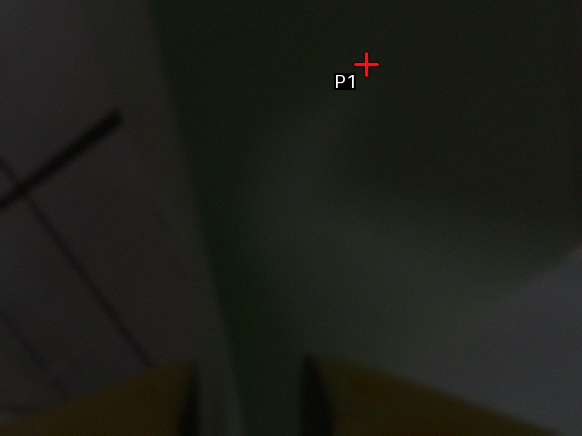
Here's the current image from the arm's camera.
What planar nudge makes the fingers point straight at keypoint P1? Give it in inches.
right 0.7 inches, up 1.7 inches
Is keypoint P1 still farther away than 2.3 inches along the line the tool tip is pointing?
no
